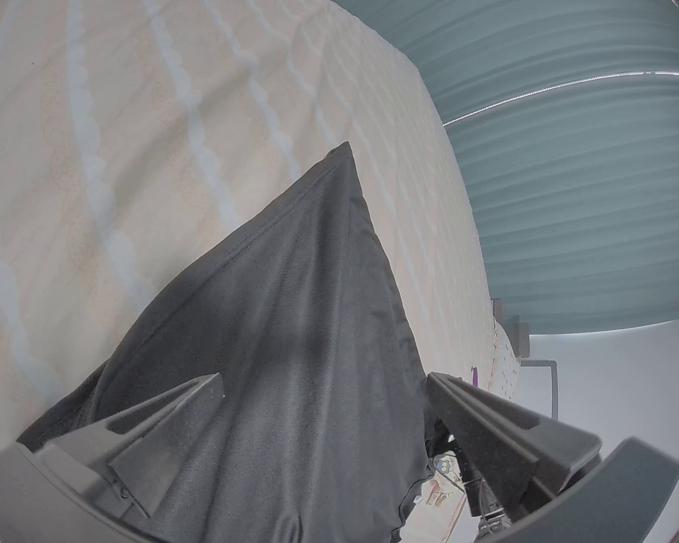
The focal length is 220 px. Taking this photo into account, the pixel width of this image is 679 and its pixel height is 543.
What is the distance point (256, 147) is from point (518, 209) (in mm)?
1592

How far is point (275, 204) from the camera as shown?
16.6 cm

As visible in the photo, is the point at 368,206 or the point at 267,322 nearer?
the point at 267,322

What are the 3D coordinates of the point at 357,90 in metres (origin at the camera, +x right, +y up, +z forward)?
(0.034, 0.298, 0.302)

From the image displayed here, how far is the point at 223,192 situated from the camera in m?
0.138

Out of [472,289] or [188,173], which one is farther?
[472,289]

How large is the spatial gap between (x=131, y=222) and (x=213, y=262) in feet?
0.183

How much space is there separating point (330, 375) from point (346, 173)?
0.203 metres

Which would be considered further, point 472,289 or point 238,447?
point 472,289

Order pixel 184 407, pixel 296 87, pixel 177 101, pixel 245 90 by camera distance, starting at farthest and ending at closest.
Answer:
1. pixel 296 87
2. pixel 245 90
3. pixel 177 101
4. pixel 184 407

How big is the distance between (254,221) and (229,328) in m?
0.077

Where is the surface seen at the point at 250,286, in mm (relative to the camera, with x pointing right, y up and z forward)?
(-60, -10, 143)

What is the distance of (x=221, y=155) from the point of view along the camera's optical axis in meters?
0.138

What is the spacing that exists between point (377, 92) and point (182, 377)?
0.519 metres

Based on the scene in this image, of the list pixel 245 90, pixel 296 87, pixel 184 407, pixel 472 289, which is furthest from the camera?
pixel 472 289

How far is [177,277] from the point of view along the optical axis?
11.1 cm

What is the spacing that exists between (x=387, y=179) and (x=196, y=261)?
0.942 feet

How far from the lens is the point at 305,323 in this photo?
6.82 inches

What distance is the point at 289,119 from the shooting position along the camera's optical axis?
187mm

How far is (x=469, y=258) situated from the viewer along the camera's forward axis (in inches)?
29.87

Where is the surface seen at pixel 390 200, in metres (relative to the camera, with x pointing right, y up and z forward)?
(0.075, 0.103, 0.315)

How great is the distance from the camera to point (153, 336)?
3.74 inches

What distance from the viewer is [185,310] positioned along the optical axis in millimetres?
111
